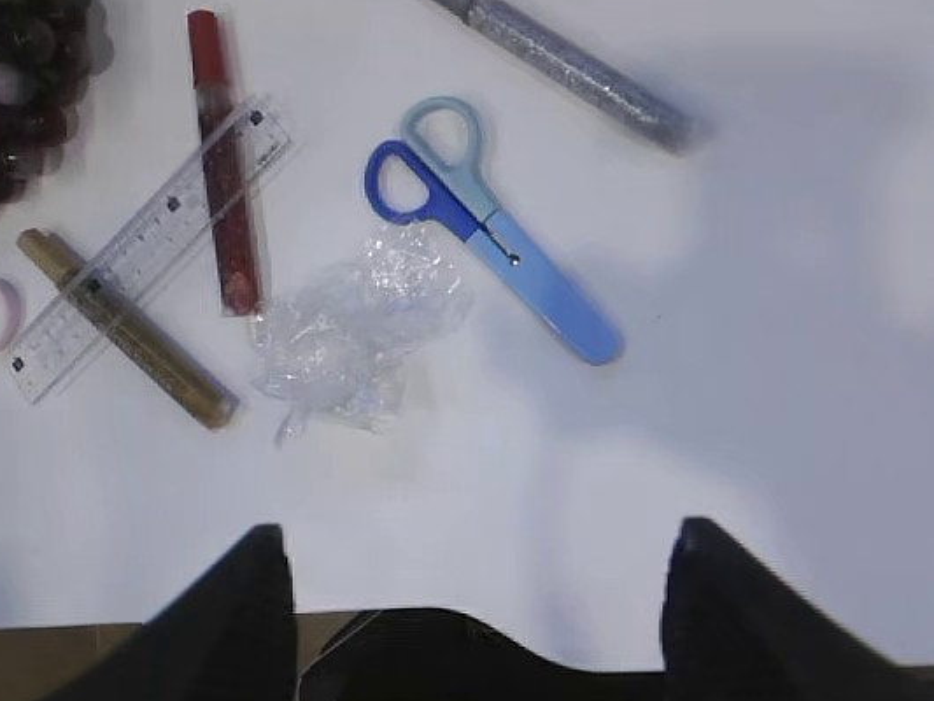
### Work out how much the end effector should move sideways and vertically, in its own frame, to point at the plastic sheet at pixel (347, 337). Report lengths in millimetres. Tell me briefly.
It's 44 mm left and 52 mm down.

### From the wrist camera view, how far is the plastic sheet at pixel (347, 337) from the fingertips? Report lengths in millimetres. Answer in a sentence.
From the end effector fingertips to the plastic sheet at pixel (347, 337) it is 213 mm.

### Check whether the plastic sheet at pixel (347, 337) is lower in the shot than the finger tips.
No.

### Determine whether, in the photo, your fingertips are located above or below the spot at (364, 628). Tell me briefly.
The fingertips appear above the spot at (364, 628) in the photo.

